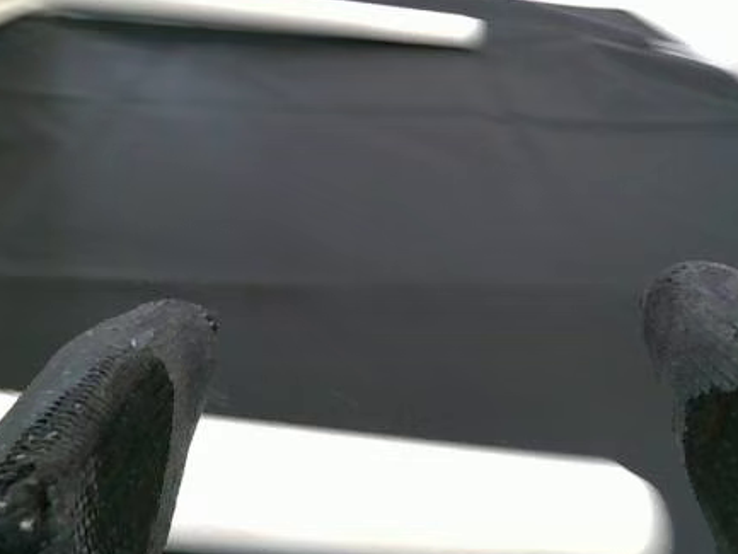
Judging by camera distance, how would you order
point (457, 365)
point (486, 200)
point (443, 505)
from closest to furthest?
point (443, 505), point (457, 365), point (486, 200)

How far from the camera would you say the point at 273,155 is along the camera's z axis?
436mm

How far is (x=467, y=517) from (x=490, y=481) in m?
0.013

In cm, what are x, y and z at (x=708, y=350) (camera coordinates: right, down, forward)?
(3.8, 0.8, 7.8)

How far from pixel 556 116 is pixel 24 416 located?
0.505 metres

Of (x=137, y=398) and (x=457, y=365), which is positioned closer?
(x=137, y=398)

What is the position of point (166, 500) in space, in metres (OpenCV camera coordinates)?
(-0.024, 0.026, 0.082)

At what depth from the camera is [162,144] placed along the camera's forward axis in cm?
44.1

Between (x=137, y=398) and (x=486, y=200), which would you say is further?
(x=486, y=200)

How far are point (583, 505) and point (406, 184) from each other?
252mm

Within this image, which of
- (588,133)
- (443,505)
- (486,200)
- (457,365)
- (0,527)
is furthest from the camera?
(588,133)

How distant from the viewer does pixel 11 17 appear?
0.627 meters

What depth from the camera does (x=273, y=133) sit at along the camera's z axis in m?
0.466

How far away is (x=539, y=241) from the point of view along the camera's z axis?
0.367 meters

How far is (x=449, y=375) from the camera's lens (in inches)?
10.90

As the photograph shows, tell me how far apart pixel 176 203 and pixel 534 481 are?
0.256 meters

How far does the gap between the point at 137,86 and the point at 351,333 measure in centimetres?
33.3

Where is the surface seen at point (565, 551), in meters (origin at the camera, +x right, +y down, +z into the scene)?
(0.052, 0.072, 0.185)

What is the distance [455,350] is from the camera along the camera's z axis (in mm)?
290

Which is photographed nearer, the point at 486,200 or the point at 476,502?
the point at 476,502

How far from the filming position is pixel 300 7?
2.140 ft

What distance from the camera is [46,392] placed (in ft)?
0.230

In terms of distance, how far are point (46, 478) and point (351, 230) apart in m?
0.304
